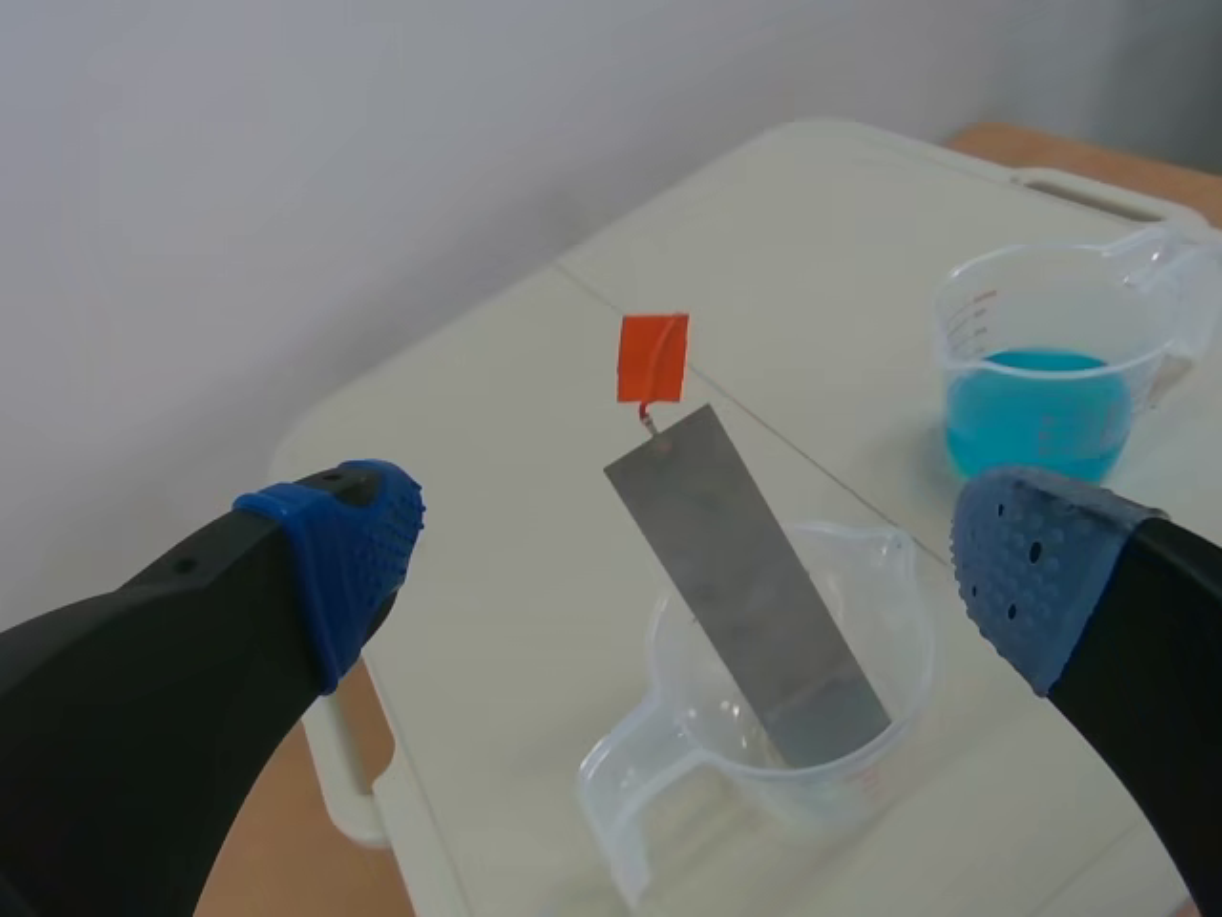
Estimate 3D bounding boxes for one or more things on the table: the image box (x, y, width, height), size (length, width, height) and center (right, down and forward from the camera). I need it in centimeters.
- clear plastic measuring cup: [579, 523, 355, 383]; [13.0, 8.3, 8.5]; [5.4, 9.3, 27.2] cm

